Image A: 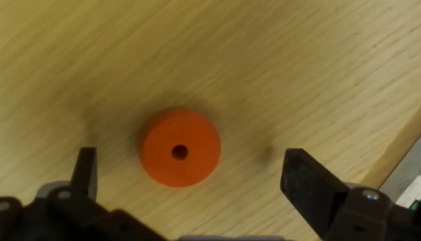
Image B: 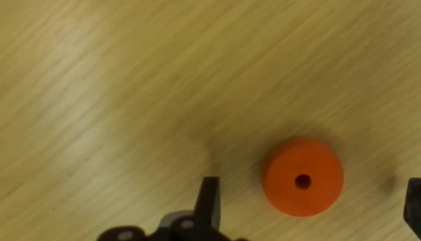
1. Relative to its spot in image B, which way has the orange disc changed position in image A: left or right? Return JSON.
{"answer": "left"}
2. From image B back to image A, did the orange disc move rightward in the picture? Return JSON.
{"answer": "no"}
